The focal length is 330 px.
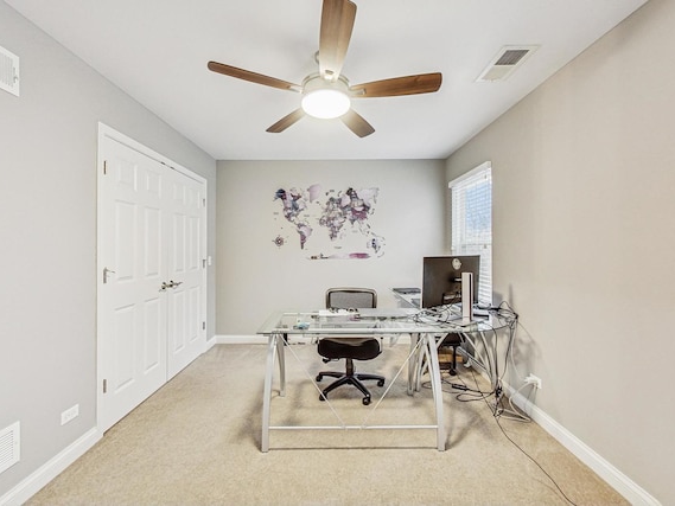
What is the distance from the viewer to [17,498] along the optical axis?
1.59 meters

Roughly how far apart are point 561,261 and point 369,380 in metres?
1.90

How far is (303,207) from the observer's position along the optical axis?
4415 millimetres

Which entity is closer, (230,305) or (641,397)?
(641,397)

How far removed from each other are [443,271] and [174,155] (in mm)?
2773

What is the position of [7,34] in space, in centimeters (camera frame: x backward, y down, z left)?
(-158, -107, 162)

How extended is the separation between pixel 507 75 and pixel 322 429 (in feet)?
9.03

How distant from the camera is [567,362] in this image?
7.12ft

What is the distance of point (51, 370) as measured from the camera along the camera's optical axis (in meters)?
1.81

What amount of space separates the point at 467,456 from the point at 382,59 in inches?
99.0

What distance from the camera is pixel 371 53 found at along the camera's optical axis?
202cm

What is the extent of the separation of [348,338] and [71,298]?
2.00 m

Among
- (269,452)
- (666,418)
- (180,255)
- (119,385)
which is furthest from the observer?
(180,255)

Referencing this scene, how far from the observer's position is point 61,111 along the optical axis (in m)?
1.89

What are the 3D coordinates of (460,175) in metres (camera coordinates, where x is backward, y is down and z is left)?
(-3.89, -0.89, -1.43)

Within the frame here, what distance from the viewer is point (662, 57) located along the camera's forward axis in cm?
156

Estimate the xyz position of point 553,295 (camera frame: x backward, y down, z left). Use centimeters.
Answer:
(-232, 29, -148)

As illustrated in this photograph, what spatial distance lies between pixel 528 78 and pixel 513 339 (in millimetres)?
1972

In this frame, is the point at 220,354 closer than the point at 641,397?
No

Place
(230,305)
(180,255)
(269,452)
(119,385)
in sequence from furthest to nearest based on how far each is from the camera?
(230,305), (180,255), (119,385), (269,452)

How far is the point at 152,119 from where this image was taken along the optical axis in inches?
113

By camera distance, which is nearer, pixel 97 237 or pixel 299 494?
pixel 299 494

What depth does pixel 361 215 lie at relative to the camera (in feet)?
14.6
